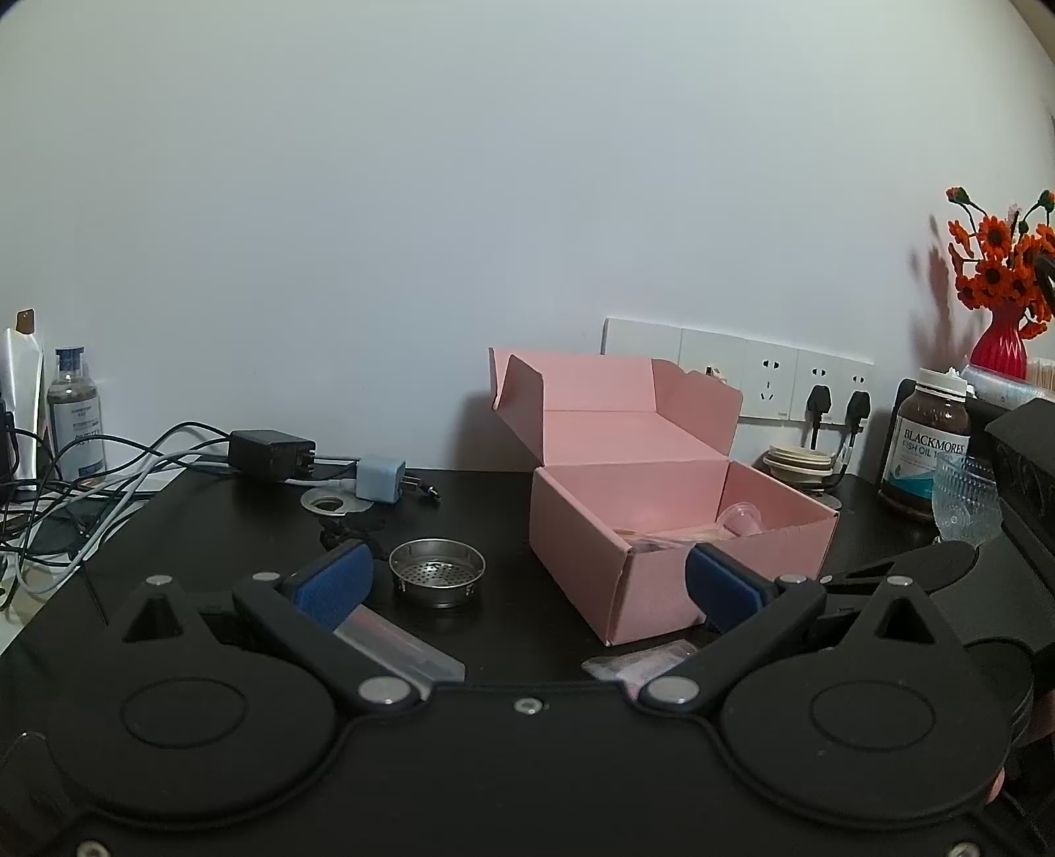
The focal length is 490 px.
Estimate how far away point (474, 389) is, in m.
0.482
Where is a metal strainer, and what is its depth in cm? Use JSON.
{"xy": [436, 573], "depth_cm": 28.2}
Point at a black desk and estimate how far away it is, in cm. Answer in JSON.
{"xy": [198, 527], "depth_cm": 28.6}
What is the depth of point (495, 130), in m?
0.423
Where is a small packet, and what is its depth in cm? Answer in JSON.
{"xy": [639, 662], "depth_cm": 22.3}
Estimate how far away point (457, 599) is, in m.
0.256
